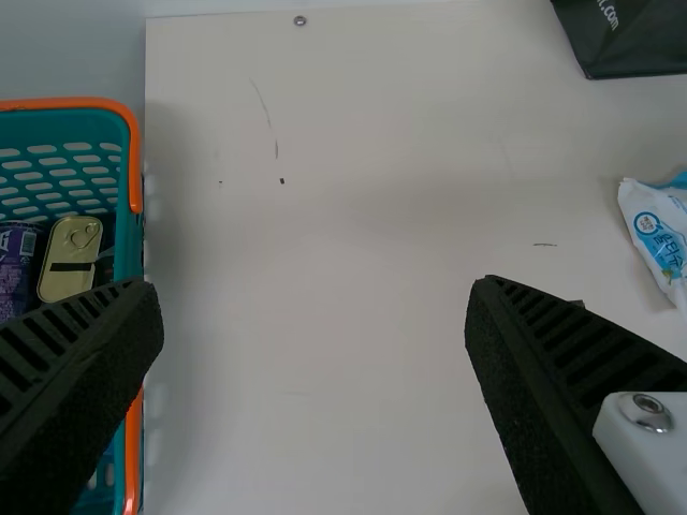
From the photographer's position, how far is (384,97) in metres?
0.447

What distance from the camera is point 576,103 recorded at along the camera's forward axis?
461 millimetres

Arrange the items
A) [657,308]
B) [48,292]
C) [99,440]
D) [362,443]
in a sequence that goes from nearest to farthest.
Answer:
[99,440]
[362,443]
[657,308]
[48,292]

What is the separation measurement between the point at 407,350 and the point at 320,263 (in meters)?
0.106

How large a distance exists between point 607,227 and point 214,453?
0.408m

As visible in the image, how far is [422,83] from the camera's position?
1.500 ft

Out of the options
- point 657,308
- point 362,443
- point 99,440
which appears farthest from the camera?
point 657,308

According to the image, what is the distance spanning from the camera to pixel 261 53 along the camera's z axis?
1.502 ft

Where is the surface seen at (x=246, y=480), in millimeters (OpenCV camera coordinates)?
(-73, 172, 311)

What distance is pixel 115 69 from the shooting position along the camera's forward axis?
20.28 inches

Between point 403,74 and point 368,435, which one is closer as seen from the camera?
point 368,435

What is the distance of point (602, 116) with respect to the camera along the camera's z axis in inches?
17.96

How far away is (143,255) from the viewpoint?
0.367 metres

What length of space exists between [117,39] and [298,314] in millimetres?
394

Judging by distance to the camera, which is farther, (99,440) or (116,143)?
(116,143)

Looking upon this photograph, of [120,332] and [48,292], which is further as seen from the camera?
[48,292]

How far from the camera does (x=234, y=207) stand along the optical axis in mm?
390

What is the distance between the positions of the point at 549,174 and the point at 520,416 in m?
0.402

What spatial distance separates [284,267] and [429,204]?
0.495ft

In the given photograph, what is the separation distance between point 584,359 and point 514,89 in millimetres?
456

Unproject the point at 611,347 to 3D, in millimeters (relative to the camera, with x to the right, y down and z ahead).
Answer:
(52, 19, 80)

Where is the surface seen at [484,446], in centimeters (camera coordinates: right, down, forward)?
(11.1, 15.5, 32.9)

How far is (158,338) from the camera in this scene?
11.2cm
